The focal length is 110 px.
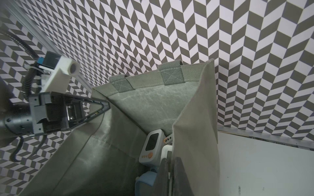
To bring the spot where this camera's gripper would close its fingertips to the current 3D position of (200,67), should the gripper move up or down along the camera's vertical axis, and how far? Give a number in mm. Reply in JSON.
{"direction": "up", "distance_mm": 98}

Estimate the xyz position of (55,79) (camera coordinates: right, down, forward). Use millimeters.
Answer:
(-210, -40, 216)

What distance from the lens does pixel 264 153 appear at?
346mm

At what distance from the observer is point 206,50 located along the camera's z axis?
271mm

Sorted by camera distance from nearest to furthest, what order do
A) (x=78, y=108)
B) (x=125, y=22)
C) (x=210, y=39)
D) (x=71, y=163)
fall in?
(x=71, y=163) < (x=78, y=108) < (x=210, y=39) < (x=125, y=22)

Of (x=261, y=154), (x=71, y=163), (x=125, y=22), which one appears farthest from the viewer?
(x=261, y=154)

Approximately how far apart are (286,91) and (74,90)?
3.038 feet

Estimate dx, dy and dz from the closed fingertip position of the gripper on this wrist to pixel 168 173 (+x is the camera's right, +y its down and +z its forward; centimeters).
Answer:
(0.0, 0.1, -1.0)

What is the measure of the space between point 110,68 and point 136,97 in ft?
1.09

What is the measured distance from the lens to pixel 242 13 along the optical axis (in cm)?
19.9

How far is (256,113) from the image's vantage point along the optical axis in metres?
0.34

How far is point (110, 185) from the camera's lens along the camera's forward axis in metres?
0.24

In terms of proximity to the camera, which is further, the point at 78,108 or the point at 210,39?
the point at 210,39

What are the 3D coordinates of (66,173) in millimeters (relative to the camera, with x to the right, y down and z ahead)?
(-171, 121, 196)

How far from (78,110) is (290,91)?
47.7 cm

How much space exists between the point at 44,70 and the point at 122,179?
269 millimetres

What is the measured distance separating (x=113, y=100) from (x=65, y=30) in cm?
41.5

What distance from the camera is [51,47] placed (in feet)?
1.80

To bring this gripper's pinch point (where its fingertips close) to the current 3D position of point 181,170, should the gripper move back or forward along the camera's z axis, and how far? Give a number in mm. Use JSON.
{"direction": "back", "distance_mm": 18}

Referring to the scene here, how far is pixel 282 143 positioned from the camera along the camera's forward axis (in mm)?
348

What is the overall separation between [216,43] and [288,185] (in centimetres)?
39.5

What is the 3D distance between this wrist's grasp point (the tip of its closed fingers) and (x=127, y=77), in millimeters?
170

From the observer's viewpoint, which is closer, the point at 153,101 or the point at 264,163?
the point at 153,101

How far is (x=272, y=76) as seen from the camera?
0.25 metres

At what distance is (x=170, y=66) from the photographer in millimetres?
176

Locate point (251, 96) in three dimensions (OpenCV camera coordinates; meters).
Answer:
(0.247, -0.013, 0.306)
